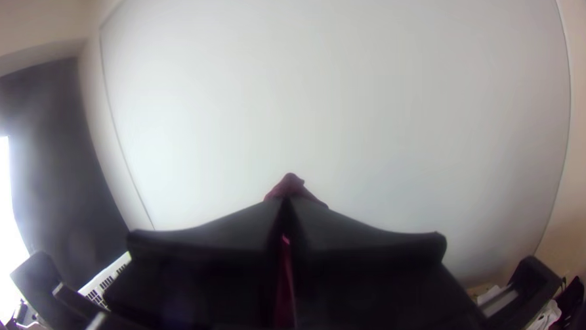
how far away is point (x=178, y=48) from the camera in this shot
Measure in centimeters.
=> 57.8 cm.
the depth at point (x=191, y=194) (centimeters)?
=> 81.9 cm.
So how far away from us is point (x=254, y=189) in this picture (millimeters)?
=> 680 mm.
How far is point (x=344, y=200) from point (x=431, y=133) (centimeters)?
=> 27.9 cm.
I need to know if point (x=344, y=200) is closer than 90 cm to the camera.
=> Yes.
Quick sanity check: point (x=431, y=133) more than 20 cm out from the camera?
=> Yes.
